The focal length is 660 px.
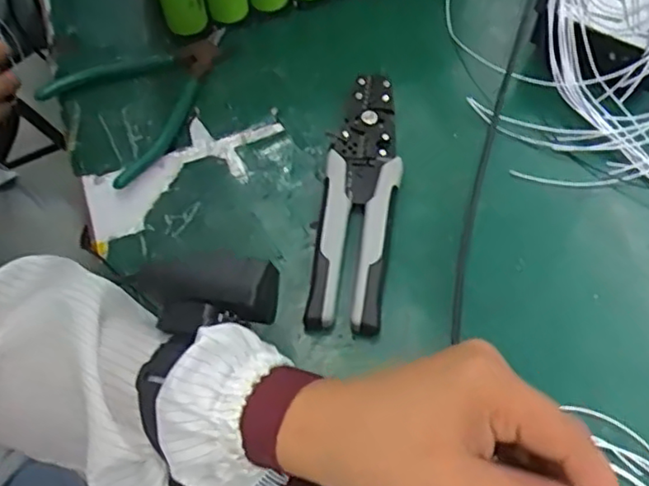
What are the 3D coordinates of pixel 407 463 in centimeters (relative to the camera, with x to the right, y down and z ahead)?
(3.4, 9.0, 26.6)

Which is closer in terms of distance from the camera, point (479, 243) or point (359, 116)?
point (479, 243)

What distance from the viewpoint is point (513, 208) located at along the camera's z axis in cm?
43.2

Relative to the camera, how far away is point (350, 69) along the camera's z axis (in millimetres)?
495

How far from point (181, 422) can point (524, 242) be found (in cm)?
24.3

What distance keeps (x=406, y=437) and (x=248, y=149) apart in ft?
0.866

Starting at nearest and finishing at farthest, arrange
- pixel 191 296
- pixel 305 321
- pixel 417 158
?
pixel 191 296
pixel 305 321
pixel 417 158

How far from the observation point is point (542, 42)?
18.63 inches

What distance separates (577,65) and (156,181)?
12.03 inches

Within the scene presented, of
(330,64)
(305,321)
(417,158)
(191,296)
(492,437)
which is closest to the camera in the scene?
(492,437)

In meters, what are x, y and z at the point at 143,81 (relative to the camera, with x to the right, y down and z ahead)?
(-0.132, -0.118, 0.482)

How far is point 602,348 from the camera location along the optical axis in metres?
0.391

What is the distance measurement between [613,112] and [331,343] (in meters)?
0.260

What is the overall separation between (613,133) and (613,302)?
0.407 feet

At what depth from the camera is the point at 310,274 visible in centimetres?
41.4

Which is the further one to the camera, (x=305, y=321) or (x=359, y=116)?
(x=359, y=116)

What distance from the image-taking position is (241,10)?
0.507 metres

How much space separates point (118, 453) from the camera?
317mm

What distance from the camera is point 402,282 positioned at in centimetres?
41.1

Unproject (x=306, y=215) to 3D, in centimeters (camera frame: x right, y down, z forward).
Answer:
(-1.2, -1.9, 44.0)

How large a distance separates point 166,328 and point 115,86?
0.228m

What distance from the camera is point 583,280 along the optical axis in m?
0.411
